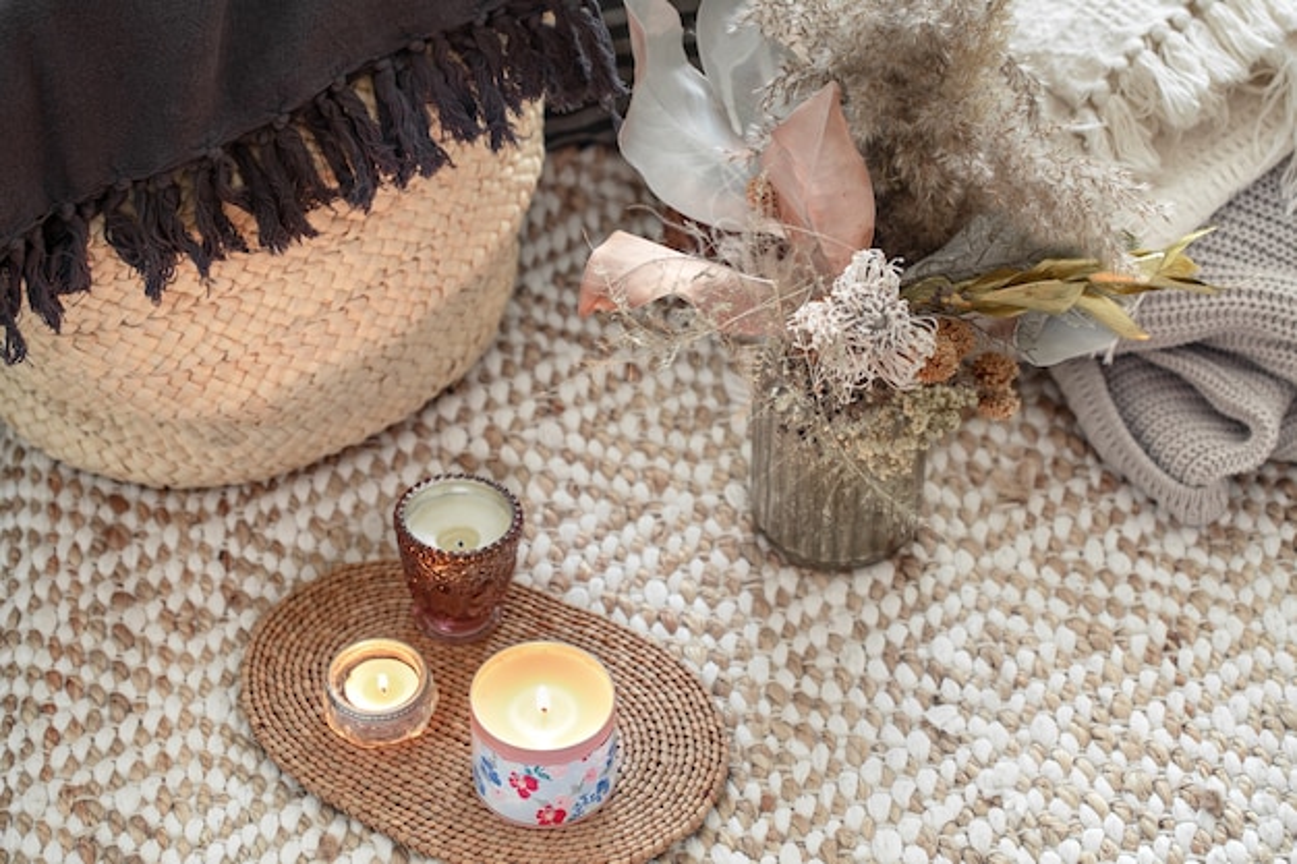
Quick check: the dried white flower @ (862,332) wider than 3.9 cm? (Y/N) Y
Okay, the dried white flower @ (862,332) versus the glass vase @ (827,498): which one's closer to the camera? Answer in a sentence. Between the dried white flower @ (862,332) and the glass vase @ (827,498), the lens is nearest to the dried white flower.
